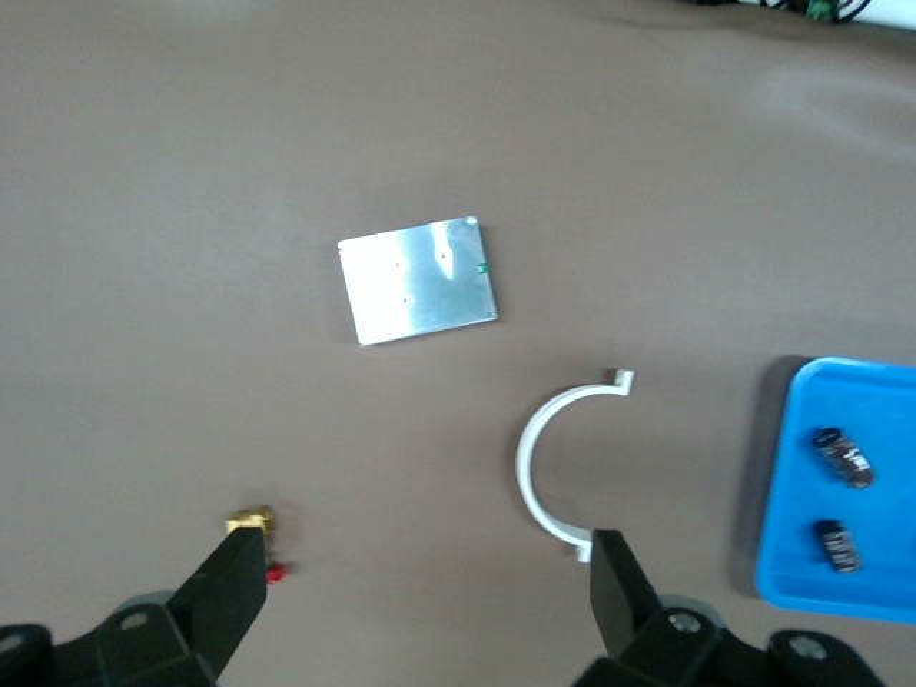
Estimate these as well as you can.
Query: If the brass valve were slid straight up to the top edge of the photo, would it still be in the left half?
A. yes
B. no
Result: A
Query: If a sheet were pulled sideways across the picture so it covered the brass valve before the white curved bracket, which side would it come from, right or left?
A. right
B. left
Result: B
